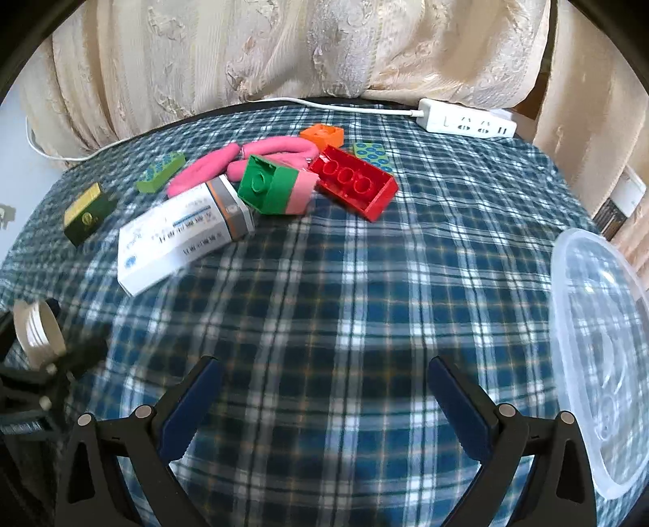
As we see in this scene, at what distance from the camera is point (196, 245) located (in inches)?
5.67

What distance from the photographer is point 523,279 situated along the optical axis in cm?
14.0

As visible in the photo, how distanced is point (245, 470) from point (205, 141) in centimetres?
35.6

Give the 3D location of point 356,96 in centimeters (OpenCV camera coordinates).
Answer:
(4.8, -30.2, 31.4)

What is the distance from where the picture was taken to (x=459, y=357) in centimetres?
11.5

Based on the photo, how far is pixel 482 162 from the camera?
0.761 ft

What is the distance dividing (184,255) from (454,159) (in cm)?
27.6

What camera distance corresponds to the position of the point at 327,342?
12.3 centimetres

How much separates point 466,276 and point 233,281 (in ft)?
0.478

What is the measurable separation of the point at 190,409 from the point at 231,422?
0.035 meters

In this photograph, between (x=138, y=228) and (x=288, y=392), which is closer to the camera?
(x=288, y=392)

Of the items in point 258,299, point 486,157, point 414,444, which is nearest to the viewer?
point 414,444

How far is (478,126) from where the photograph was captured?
0.867 ft

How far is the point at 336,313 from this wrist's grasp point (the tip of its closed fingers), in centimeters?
2.2

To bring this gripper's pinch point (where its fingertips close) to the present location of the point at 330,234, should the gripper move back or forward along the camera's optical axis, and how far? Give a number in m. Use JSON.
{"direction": "forward", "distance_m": 0.033}

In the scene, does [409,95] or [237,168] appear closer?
[237,168]

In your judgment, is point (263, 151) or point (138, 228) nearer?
point (138, 228)

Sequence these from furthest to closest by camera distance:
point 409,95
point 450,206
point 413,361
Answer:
point 409,95 → point 450,206 → point 413,361

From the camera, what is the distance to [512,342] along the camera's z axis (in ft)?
0.382

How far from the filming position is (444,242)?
15.7 centimetres

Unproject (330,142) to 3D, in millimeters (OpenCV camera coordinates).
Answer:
(4, -137, 211)

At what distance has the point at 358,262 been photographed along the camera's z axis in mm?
149

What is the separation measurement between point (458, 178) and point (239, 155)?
0.702 feet

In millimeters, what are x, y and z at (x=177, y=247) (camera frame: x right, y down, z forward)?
(-92, -24, 135)

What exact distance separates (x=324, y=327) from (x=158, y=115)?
1.811 ft

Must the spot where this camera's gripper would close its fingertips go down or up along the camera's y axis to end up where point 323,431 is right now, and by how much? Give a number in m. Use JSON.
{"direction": "down", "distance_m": 0.029}

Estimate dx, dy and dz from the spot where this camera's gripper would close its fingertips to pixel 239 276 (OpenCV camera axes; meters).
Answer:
(-0.053, -0.042, 0.016)
